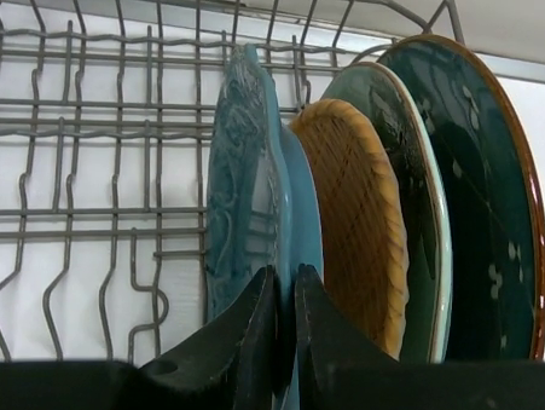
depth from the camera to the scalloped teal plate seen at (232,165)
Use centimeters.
25.2

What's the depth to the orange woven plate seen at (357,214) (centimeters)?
20.3

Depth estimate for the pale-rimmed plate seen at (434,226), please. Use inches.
6.1

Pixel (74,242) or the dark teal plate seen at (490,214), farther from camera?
pixel (74,242)

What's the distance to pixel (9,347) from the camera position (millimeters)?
296

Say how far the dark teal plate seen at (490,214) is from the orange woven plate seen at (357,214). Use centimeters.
5.8

